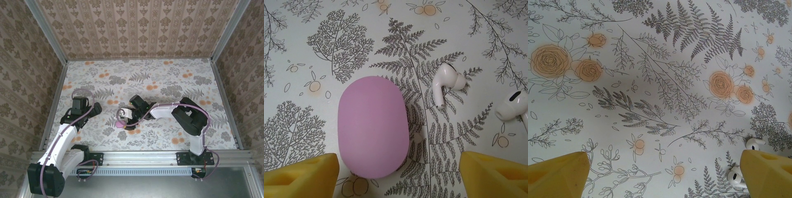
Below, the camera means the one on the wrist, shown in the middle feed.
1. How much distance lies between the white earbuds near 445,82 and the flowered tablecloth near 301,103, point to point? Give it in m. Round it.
roughly 0.11 m
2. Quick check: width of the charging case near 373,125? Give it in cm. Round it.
roughly 4 cm
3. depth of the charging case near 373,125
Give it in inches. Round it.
roughly 4 in
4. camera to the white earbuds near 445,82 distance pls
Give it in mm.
roughly 116 mm
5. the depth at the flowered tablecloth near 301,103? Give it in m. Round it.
roughly 0.12 m
